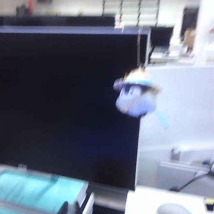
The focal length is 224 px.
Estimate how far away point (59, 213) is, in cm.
8.7
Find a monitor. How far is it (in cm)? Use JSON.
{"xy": [34, 98], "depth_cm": 45.3}
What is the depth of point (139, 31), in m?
0.36
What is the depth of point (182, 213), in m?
0.45
